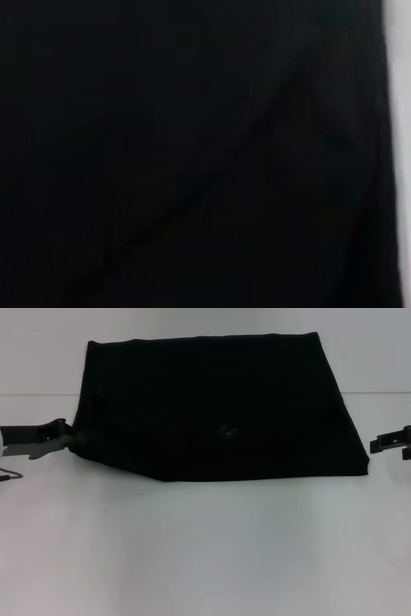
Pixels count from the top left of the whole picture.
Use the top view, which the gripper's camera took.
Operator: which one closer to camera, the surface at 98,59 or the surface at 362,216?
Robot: The surface at 362,216.
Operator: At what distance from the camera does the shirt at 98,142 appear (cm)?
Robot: Around 35.0 cm.
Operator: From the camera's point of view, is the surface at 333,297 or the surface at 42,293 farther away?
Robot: The surface at 42,293.
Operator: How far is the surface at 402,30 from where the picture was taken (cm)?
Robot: Around 32.0 cm.
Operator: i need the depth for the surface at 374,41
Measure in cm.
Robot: Around 32.0 cm.
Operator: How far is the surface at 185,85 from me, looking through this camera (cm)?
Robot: Around 34.4 cm.
